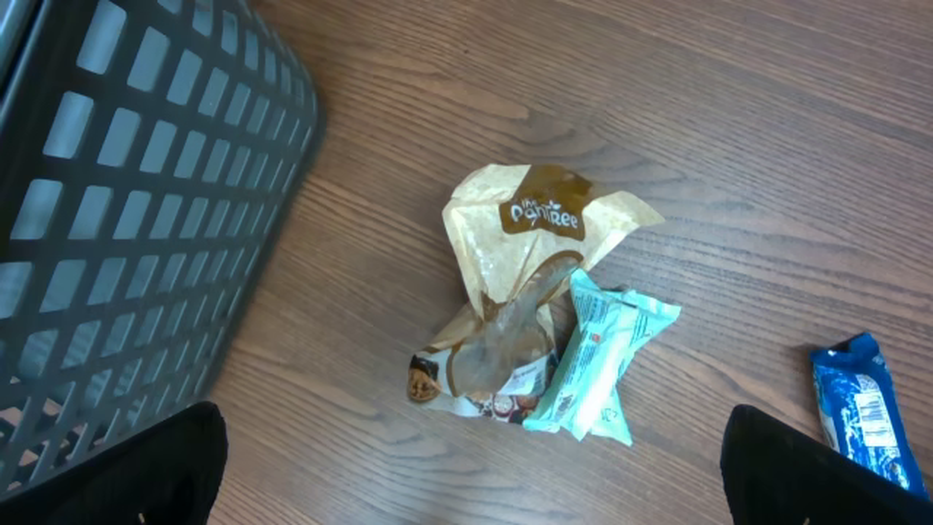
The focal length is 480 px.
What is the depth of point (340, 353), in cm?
41.4
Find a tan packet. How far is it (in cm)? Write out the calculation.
Pixel: (535, 223)
Edges: (422, 403), (579, 175)
Apparent size = √((579 − 422)² + (403 − 175)²) = 277 px
True size ≈ 18.5 cm
Depth = focal length × true size / apparent size = 480 × 18.5 / 277 = 32.1 cm
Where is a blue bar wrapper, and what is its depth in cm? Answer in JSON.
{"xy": [860, 414], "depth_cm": 32.1}
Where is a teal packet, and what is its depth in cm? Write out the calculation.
Pixel: (623, 318)
Edges: (573, 435), (626, 292)
Apparent size = √((626 − 573)² + (435 − 292)²) = 153 px
True size ≈ 11.0 cm
Depth = focal length × true size / apparent size = 480 × 11.0 / 153 = 34.5 cm
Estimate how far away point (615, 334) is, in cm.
32.9
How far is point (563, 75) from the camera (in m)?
0.378
